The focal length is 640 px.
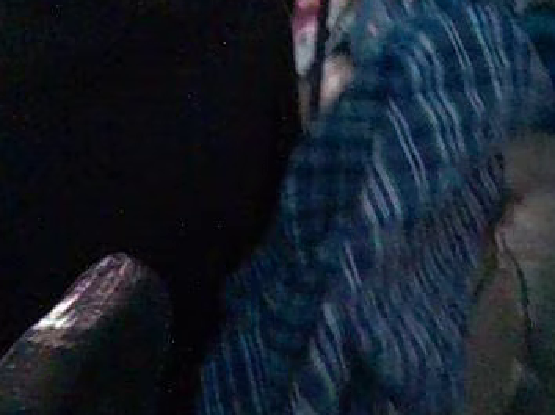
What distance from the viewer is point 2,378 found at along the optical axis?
67 millimetres

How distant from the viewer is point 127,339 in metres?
0.082

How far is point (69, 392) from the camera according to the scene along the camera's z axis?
66 millimetres

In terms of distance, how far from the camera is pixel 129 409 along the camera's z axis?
0.267ft
